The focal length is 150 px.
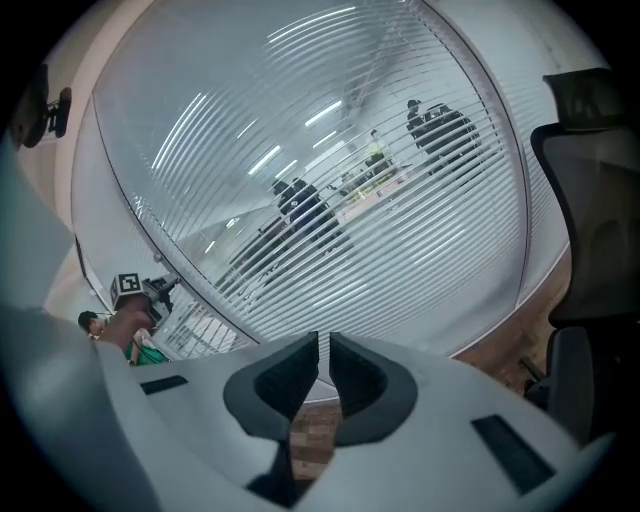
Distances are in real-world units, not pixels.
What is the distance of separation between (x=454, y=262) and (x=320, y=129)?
18.13 inches

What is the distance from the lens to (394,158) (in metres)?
0.247

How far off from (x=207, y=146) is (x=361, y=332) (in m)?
0.647

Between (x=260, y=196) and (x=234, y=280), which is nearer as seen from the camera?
(x=260, y=196)

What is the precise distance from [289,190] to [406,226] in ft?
0.859

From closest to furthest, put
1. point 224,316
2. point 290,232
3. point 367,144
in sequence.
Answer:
point 367,144
point 290,232
point 224,316

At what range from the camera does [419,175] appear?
25.7cm

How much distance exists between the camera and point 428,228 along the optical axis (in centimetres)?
30.5

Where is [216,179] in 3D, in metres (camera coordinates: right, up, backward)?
(-0.229, 0.168, -0.269)

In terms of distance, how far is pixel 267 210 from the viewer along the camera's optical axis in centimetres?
30.1

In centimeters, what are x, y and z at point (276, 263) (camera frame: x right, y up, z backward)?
(-10.8, -1.7, -35.1)

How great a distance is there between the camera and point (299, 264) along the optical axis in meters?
0.352

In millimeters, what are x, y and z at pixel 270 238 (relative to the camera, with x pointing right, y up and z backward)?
(-115, 40, -326)

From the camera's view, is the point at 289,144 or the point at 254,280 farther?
the point at 254,280

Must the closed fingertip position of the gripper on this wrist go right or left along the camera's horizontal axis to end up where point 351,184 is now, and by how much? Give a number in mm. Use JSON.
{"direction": "right", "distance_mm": 65}

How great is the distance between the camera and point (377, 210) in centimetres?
29.6

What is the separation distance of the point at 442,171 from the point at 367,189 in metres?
0.178

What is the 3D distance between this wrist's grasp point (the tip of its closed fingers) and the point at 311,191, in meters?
0.256

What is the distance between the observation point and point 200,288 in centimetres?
38.6

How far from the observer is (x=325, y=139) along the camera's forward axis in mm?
241

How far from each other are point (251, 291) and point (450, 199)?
0.549 metres

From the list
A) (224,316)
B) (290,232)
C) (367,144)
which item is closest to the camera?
(367,144)

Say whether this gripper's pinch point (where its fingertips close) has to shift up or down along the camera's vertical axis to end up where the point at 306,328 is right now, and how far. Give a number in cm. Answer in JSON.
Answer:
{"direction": "down", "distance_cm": 17.1}

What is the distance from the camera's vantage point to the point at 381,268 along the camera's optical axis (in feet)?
1.160

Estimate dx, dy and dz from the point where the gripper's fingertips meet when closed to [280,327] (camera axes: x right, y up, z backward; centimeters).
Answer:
(-12.4, -17.2, -33.8)

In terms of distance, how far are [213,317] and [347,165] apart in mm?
597

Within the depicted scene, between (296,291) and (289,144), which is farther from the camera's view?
(296,291)
